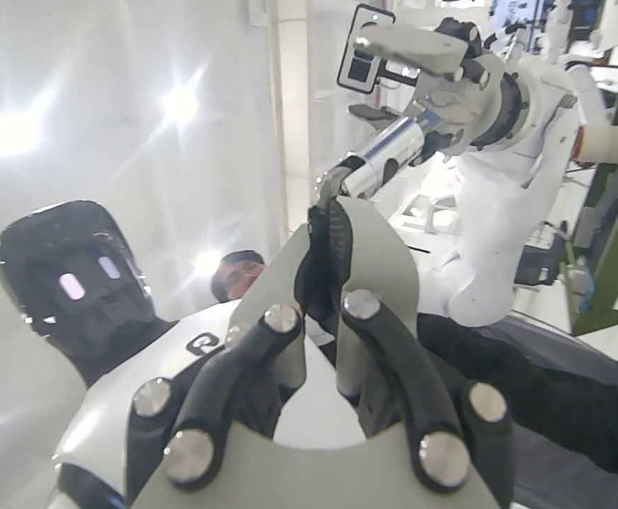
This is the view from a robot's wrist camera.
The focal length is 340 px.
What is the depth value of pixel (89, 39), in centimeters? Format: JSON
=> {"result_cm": 320.9}
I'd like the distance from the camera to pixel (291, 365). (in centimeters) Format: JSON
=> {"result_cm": 8.8}
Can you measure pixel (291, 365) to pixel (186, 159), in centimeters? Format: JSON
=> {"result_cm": 452.0}
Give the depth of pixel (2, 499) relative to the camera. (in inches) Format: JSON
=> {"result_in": 131.2}
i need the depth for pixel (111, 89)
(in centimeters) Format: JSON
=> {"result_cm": 344.8}
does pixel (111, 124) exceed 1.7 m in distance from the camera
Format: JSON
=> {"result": true}
